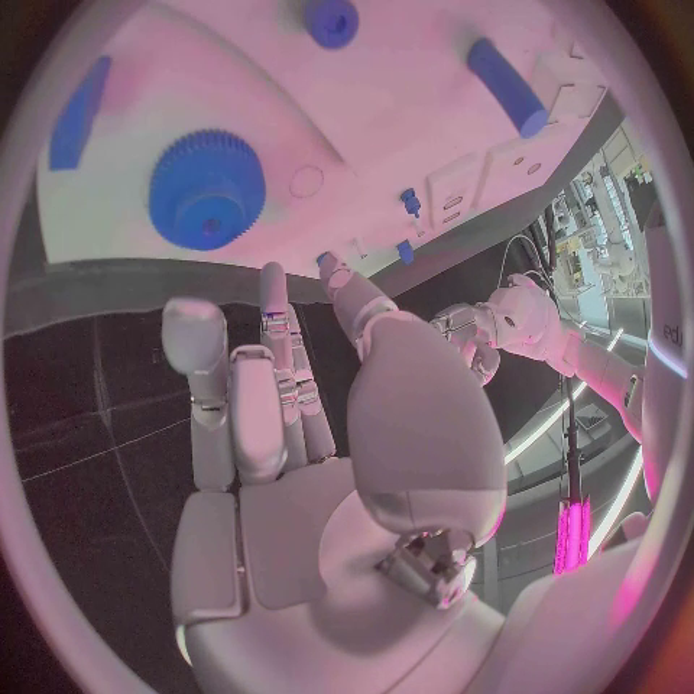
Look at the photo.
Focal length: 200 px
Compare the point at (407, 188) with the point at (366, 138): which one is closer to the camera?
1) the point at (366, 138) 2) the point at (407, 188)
1
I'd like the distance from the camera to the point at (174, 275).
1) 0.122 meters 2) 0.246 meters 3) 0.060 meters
1
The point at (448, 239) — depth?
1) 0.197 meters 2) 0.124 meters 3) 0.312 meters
3
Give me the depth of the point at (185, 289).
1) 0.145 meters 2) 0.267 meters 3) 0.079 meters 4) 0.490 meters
1
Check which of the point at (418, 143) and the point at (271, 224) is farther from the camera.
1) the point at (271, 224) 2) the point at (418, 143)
1
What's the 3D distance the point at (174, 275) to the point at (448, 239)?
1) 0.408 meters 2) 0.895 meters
1
